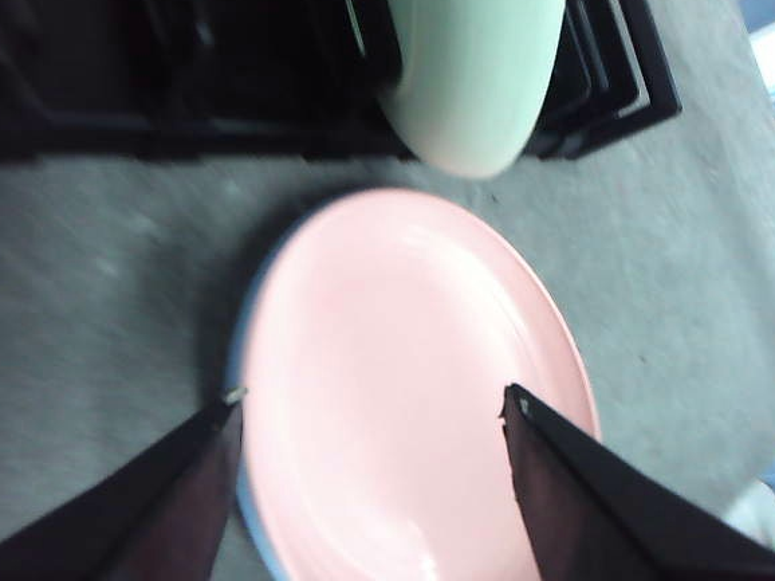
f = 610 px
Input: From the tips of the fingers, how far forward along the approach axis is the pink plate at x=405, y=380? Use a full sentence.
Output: Moving straight along its axis, the tool tip reaches the level of the pink plate at x=405, y=380 after 14.7 centimetres.
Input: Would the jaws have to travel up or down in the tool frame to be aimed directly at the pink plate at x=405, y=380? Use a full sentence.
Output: In the tool frame, pointing straight at the pink plate at x=405, y=380 requires the gripper to move down.
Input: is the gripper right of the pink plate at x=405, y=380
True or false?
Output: False.
